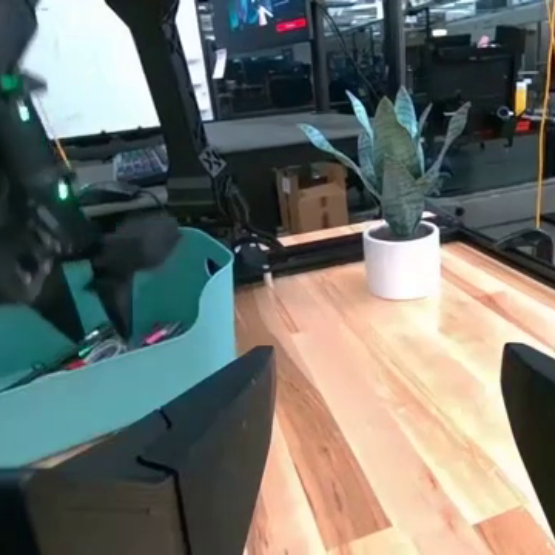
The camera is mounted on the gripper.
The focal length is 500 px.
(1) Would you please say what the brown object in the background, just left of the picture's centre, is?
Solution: A cardboard box.
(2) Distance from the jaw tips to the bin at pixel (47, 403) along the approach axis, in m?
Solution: It's 0.214 metres.
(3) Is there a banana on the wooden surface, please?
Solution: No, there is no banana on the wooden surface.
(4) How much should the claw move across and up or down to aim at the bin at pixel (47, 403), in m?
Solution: 0.234 metres to the left and 0.162 metres down, roughly.
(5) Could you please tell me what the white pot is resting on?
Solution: The white pot is resting on the wooden tabletop.
